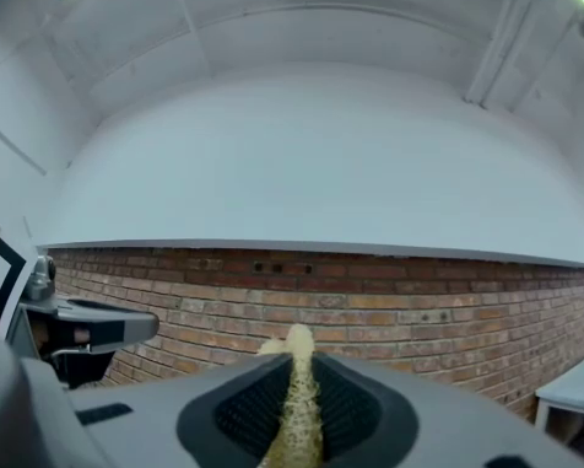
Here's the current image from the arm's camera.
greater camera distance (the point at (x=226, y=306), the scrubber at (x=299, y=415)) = The point at (x=226, y=306).
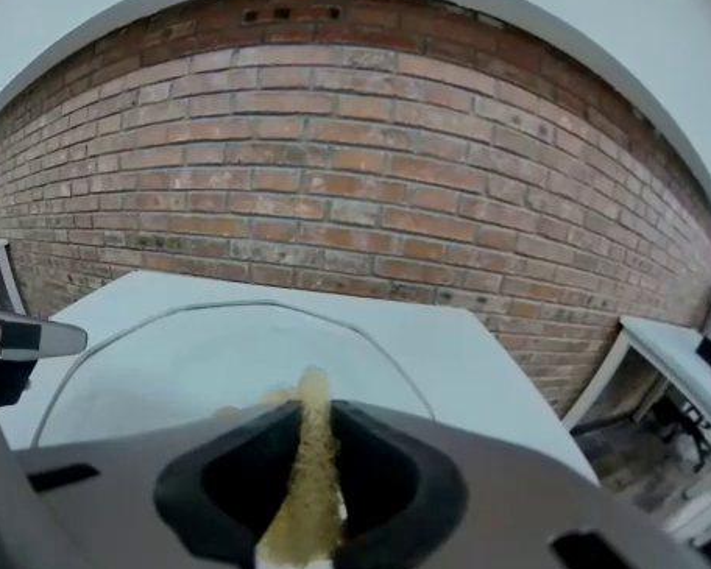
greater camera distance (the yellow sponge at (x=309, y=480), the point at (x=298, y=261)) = The point at (x=298, y=261).
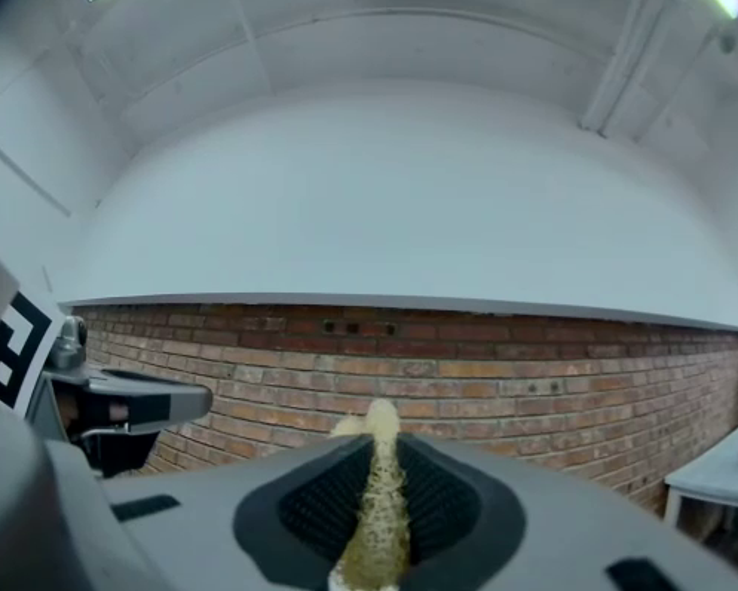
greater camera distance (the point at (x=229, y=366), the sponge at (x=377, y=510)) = The point at (x=229, y=366).
